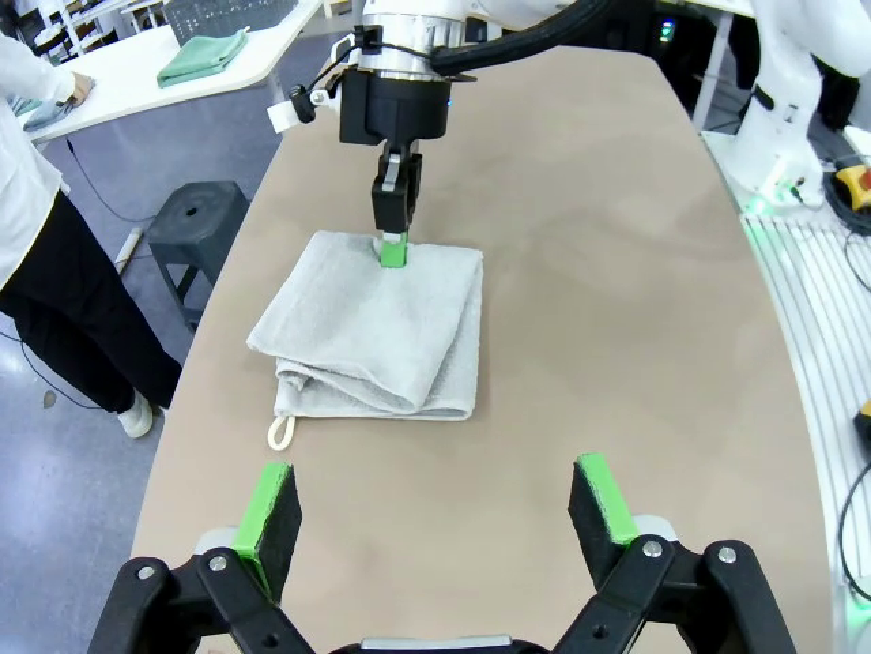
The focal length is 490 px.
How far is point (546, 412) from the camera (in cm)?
39.5
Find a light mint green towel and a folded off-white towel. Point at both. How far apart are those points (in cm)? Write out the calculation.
Light mint green towel: pixel (199, 56), depth ~ 84.0 cm
Folded off-white towel: pixel (383, 320), depth ~ 42.8 cm
Gap across the image ~ 73.0 cm
Depth gap = 84.0 - 42.8 = 41.2 cm
Total distance = sqrt(gap across the image**2 + depth gap**2) = sqrt(73.0**2 + 41.2**2) = 83.8 cm
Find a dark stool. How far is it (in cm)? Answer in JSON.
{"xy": [192, 232], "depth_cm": 125.5}
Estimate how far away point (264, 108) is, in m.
2.409
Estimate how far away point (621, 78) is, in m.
0.700
